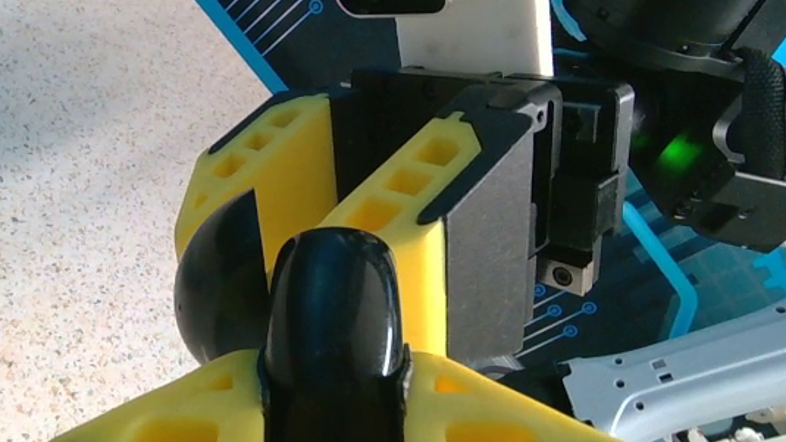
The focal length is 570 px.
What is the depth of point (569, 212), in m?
0.15
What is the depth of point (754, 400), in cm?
37.4
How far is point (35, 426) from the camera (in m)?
0.28
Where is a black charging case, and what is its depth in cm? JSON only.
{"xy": [331, 297], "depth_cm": 7.8}
